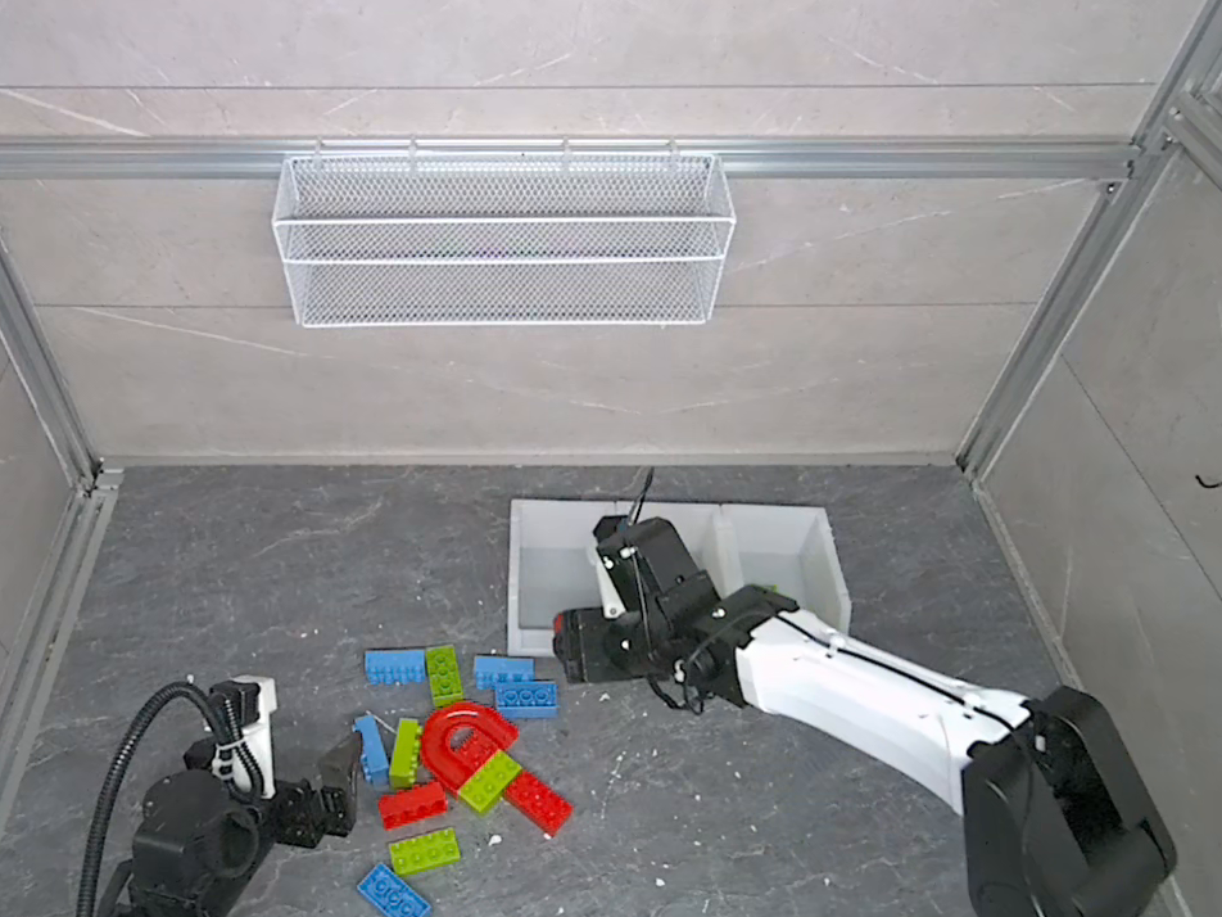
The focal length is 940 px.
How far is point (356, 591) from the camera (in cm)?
109.9
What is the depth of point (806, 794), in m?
0.94
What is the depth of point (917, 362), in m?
1.16
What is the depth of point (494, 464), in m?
1.23
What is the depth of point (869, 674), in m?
0.57
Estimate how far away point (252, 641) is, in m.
1.06
